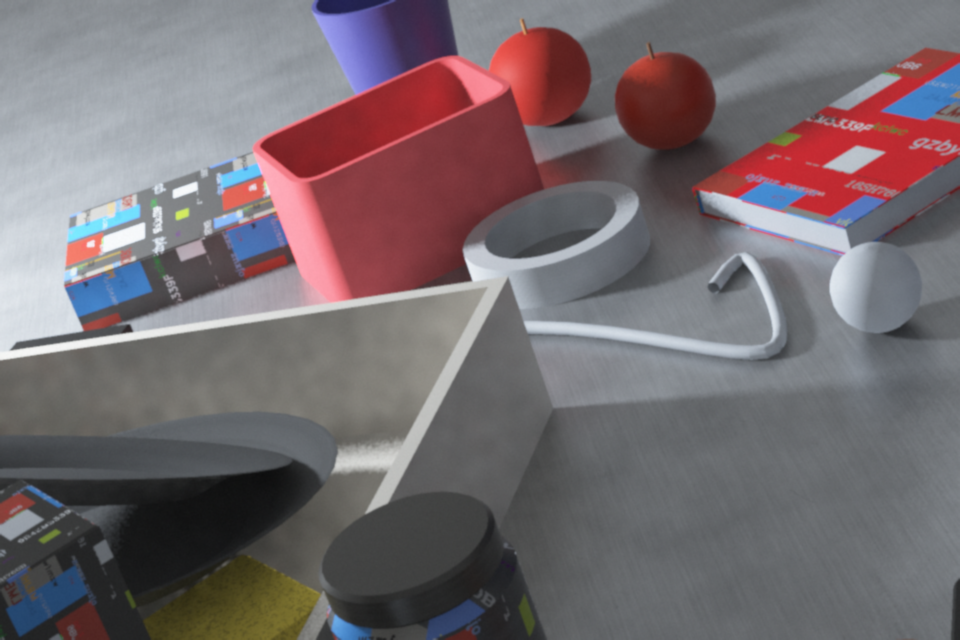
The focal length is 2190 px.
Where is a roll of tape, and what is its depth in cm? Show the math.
Pixel: (552, 220)
Opposite edges: (471, 273), (643, 216)
Apparent size = sqrt((643 - 471)^2 + (273 - 216)^2) = 181 px
True size: about 9.8 cm
Distance from the camera = focal length * true size / apparent size = 2190 * 9.8 / 181 = 118.6 cm
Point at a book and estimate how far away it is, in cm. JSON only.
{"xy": [851, 162], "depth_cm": 117.0}
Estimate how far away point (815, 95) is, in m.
1.311
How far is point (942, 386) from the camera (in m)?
0.977
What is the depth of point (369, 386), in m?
1.084
